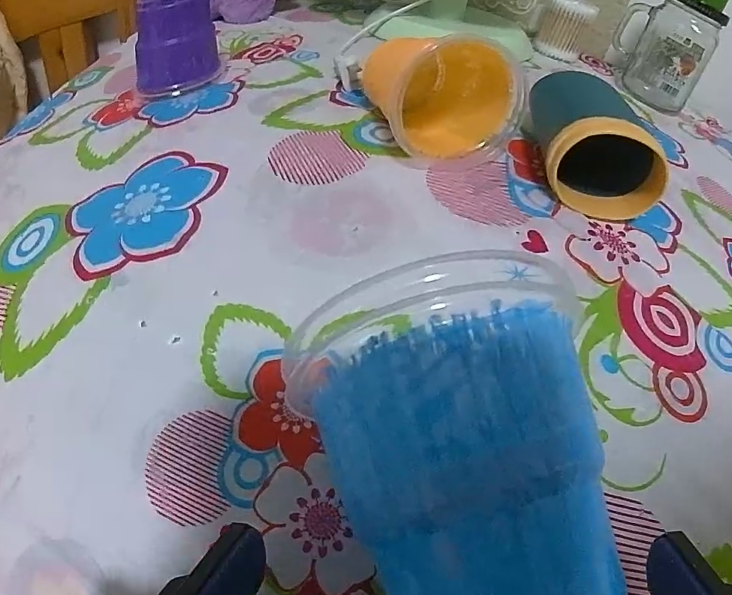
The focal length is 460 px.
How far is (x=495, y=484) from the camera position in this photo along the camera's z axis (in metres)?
0.074

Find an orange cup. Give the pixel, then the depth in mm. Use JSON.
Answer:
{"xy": [448, 97], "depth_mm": 268}

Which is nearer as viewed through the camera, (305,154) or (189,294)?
(189,294)

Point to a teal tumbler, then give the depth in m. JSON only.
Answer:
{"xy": [598, 148], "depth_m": 0.251}

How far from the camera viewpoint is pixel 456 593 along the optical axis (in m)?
0.072

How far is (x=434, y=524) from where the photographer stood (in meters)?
0.076

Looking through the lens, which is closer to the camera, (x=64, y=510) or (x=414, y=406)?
(x=414, y=406)

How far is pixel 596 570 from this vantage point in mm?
69

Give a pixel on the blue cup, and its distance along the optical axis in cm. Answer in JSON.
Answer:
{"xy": [470, 510], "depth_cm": 7.4}

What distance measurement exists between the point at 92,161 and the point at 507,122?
0.248 m

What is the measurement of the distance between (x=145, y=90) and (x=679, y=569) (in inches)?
15.30

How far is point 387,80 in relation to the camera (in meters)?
0.224

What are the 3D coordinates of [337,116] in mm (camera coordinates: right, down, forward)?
(-21, -114, 276)

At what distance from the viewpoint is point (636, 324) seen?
0.180m

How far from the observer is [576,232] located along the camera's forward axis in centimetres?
21.8

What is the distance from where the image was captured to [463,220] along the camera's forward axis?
214 millimetres

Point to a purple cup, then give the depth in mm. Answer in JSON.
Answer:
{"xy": [176, 47], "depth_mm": 274}

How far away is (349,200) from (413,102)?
0.341 ft

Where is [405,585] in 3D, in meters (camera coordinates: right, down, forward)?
(0.006, 0.057, 0.079)

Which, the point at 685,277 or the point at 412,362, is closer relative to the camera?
the point at 412,362

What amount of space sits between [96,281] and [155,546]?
11.8 centimetres
